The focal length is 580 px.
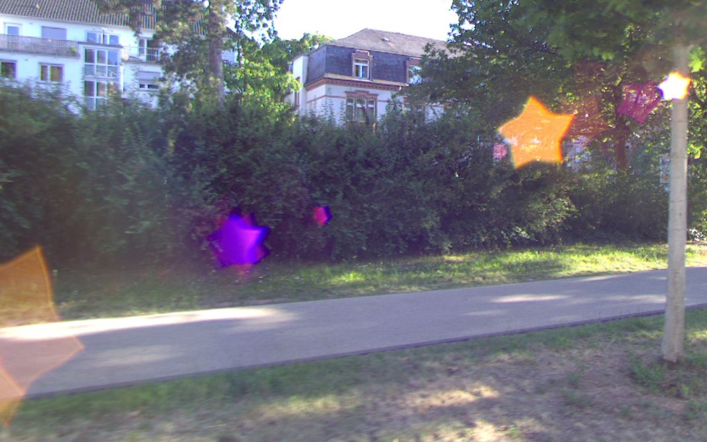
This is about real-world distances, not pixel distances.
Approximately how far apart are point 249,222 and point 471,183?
349 centimetres

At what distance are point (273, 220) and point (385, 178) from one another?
7.05 ft

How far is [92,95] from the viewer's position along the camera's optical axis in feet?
150

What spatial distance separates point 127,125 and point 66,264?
1.80 meters

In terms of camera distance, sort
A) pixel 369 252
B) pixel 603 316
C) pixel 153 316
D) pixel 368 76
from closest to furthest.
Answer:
pixel 603 316
pixel 153 316
pixel 369 252
pixel 368 76

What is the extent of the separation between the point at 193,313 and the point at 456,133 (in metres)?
4.61

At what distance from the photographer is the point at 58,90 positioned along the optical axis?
147 feet

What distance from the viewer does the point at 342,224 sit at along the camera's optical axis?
337 inches

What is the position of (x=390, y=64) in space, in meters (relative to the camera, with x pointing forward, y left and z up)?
(53.67, -3.54, 14.06)

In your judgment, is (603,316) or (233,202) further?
(233,202)

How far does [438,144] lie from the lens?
29.8 ft

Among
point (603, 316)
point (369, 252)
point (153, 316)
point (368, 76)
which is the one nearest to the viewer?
point (603, 316)

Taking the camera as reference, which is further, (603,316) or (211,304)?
(211,304)

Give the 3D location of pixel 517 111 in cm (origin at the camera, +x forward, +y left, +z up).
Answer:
(1097, -320, 203)

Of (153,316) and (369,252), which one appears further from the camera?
(369,252)

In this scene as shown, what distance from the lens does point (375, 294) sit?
813 cm

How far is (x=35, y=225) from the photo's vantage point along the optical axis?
7060mm

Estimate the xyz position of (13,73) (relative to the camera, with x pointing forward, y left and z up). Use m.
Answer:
(43.72, 24.11, 10.21)

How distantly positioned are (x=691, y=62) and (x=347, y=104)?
50.6 m

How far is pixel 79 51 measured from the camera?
45186mm

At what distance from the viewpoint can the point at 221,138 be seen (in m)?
7.90

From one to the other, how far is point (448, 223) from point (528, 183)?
5.94 feet

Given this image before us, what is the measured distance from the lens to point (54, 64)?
44.4 meters
